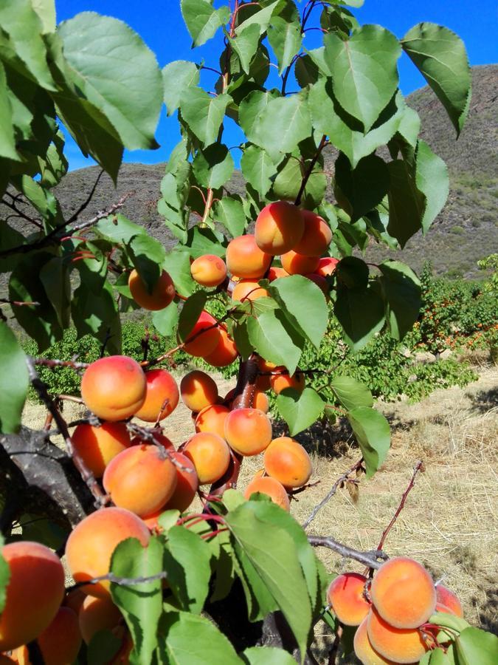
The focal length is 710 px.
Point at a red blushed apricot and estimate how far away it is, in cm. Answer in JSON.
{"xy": [100, 545], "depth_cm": 37.7}
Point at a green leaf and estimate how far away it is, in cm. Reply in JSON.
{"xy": [115, 75], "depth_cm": 37.5}
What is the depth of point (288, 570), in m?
0.368
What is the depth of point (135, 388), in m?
0.452
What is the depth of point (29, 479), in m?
0.439
